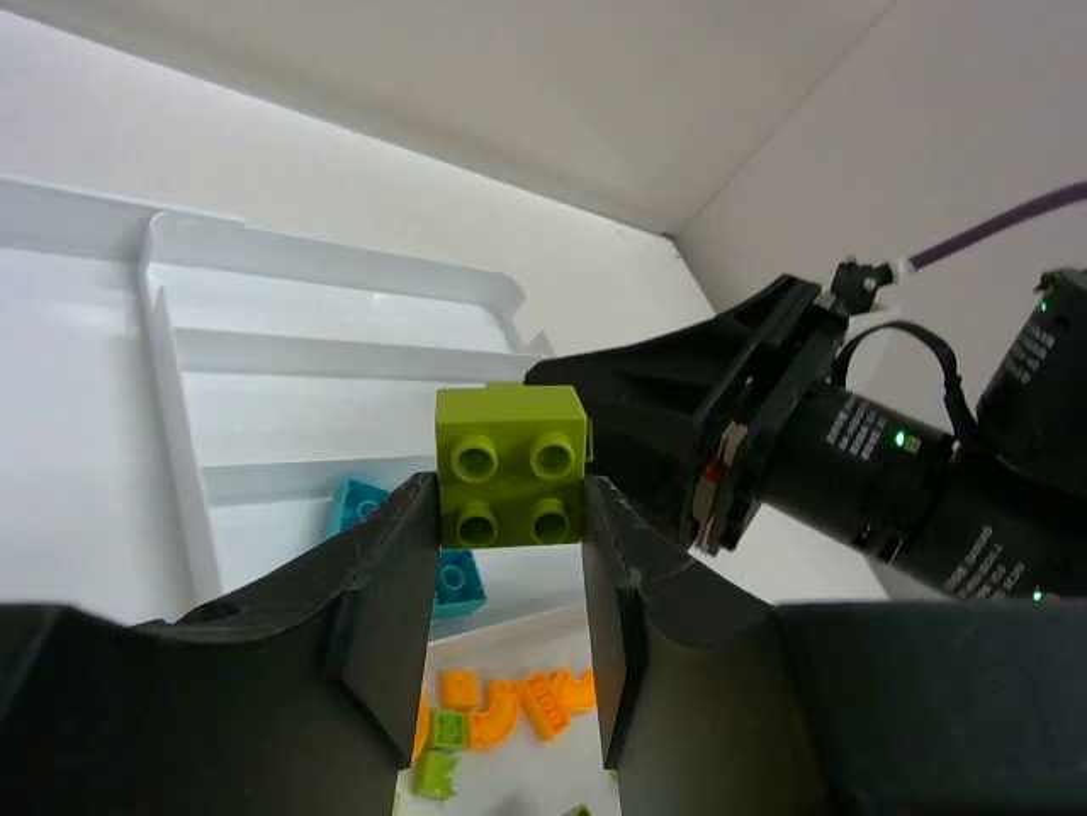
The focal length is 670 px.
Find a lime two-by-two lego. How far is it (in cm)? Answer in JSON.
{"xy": [512, 463], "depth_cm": 14.1}
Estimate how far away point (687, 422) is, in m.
0.238
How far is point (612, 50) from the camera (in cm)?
64.1
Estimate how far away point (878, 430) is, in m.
0.246
